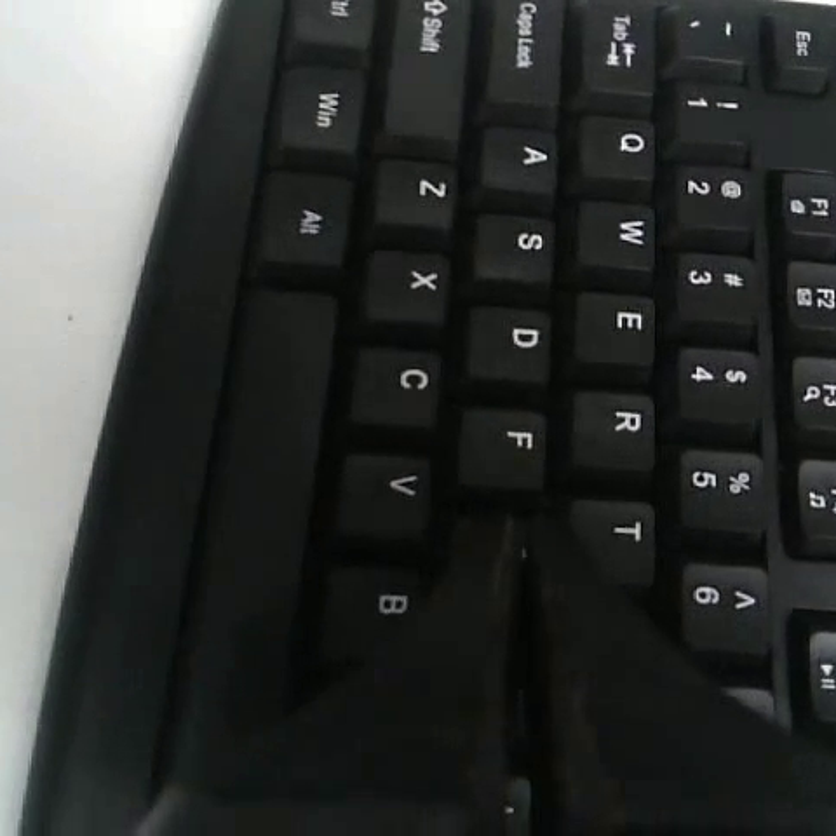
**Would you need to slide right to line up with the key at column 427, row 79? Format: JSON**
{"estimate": false}

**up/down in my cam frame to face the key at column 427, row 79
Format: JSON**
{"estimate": "up"}

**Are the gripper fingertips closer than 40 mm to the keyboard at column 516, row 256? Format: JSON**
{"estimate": false}

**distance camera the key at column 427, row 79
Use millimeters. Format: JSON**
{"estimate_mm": 167}

